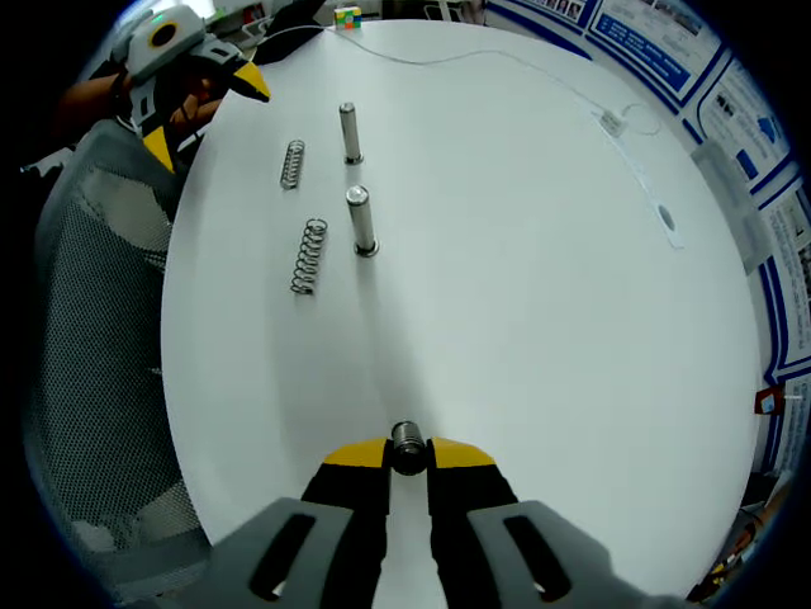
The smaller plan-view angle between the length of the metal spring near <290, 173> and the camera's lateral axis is 85 degrees.
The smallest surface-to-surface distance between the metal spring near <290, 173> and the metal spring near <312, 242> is 3.8 centimetres.
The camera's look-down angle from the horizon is 74 degrees.
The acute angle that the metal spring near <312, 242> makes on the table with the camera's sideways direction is 85 degrees.
